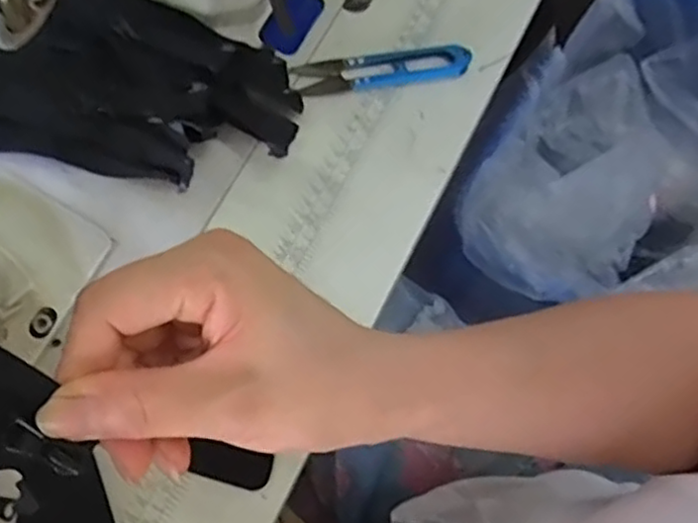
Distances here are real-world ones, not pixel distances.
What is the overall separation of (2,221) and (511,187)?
411 mm

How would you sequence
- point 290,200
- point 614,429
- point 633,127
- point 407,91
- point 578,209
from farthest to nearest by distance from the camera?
point 633,127, point 578,209, point 407,91, point 290,200, point 614,429

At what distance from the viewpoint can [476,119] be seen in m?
0.46

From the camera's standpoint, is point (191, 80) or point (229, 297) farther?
point (191, 80)

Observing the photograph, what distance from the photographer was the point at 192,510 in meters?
0.34

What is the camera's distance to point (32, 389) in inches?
7.49

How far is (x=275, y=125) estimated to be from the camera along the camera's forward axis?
1.359 feet

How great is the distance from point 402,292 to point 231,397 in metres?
0.41

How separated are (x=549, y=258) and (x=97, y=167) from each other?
0.39 m

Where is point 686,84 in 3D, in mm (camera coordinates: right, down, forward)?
(330, -177, 781)

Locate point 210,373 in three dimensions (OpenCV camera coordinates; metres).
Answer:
(-0.042, 0.034, 0.203)

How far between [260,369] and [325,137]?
0.26 meters

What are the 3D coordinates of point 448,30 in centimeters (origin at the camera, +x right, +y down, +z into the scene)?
(6.2, -15.3, 48.4)

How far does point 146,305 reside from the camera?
20.0 cm

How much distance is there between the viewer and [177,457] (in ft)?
0.71

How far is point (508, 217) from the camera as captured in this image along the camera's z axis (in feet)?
1.91

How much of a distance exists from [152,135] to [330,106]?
0.12 m

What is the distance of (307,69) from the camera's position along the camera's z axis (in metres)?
0.46

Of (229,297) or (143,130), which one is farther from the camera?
(143,130)

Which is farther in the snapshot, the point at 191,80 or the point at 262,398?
the point at 191,80

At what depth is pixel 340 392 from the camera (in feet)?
0.72

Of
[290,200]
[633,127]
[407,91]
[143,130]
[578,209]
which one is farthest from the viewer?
[633,127]

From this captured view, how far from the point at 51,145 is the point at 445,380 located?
0.857ft
